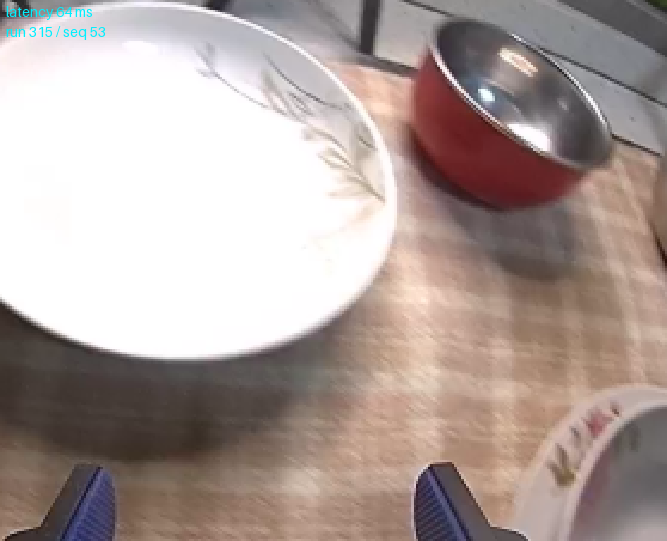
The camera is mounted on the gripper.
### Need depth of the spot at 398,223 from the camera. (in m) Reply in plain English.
Estimated at 0.278 metres.

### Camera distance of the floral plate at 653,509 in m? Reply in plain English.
Maybe 0.242 metres.

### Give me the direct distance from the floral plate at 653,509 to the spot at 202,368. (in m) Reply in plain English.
Around 0.217 metres, point to point.

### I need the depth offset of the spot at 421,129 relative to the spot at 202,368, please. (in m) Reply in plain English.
It's 0.080 metres farther away.

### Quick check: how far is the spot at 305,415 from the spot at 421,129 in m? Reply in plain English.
Best guess: 0.153 metres.

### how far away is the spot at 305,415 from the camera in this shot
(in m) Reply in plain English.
Somewhere near 0.215 metres.

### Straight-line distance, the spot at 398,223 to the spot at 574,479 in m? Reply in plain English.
0.137 metres

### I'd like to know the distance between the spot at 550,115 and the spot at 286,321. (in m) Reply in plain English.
I'd say 0.214 metres.

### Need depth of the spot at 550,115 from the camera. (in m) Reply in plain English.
It's roughly 0.324 metres from the lens.

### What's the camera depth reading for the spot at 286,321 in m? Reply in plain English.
Approximately 0.201 metres.

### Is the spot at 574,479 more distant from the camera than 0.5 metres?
No

